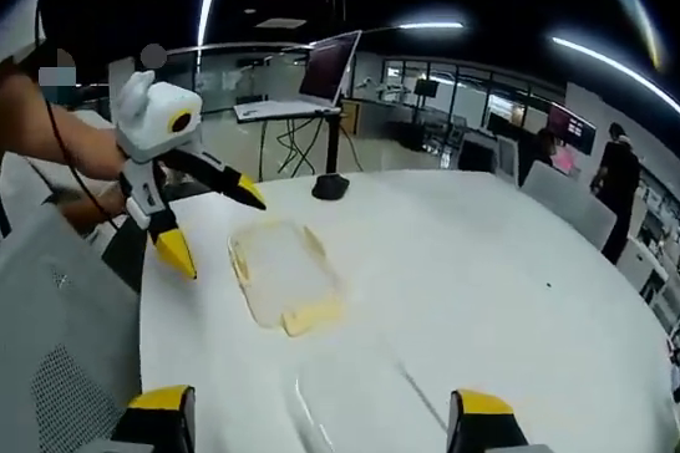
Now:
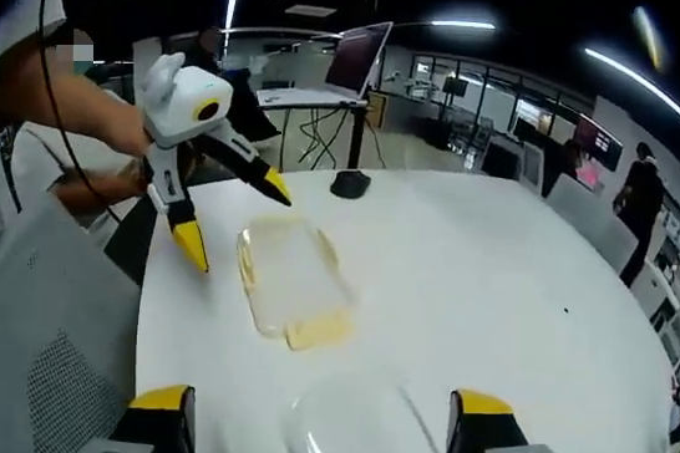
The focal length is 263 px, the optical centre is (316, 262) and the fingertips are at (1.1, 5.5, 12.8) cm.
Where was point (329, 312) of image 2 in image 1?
[321, 302]
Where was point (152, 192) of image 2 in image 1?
[132, 205]
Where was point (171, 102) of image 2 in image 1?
[145, 116]
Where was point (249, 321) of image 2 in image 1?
[246, 314]
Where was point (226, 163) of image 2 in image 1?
[197, 176]
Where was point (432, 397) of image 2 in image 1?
[430, 372]
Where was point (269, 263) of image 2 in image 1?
[261, 261]
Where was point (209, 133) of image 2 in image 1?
[181, 147]
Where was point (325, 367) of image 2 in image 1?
[323, 349]
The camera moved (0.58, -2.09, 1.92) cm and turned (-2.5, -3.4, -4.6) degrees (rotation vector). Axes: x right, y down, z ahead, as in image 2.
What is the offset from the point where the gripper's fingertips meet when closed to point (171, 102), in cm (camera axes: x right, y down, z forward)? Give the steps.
Match in image 1: (145, 116)
Lens distortion: too large to triangulate
Depth ≈ 16.5 cm
Right of the camera ≈ -12.2 cm
Down from the camera ≈ -13.4 cm
From the fingertips = (right, down, depth) − fingertips = (-12.2, -13.4, 16.5) − (1.1, 5.5, 12.8) = (-13.3, -18.9, 3.7) cm
Would the fingertips close on that exact spot? no
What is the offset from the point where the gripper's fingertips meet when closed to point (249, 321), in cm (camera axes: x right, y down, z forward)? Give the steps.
Match in image 1: (246, 314)
Lens distortion: small
With the camera's turn undone = (246, 314) rotated by (2.5, 3.4, 4.6) degrees = (260, 297)
Parallax in y = 297 − 321 = -24 px
Pixels from centre = 297 − 262 = 35 px
Depth = (focal length × move down − pixels from centre × move ahead) / parallax = (263 × (-2.09) − 35 × 1.92) / (-24) = (-549.67 − 67.2) / (-24) = -616.87 / (-24) = 25.7 cm
Right of the camera ≈ -6.8 cm
Down from the camera ≈ 6.1 cm
From the fingertips = (right, down, depth) − fingertips = (-6.8, 6.1, 25.7) − (1.1, 5.5, 12.8) = (-7.9, 0.6, 12.9) cm
Would the fingertips close on that exact spot? no
